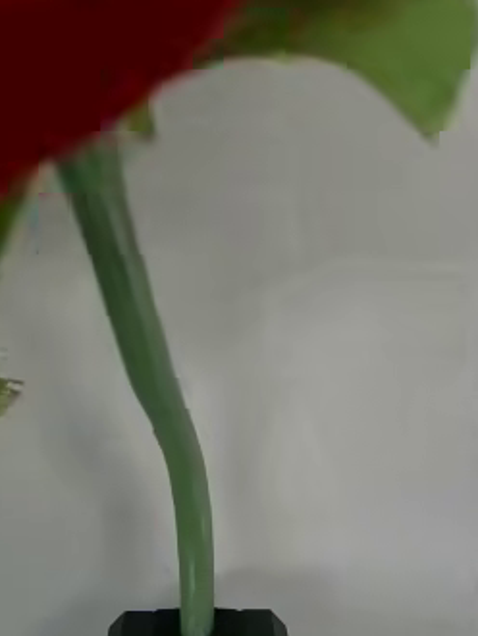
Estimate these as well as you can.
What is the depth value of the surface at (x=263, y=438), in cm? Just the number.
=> 12.4
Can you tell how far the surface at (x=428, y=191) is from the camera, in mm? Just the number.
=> 118
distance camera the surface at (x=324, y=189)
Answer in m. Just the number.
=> 0.116
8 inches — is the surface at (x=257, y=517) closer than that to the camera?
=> Yes
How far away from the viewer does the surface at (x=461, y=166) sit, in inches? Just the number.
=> 4.6
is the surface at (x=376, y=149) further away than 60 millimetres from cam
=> Yes
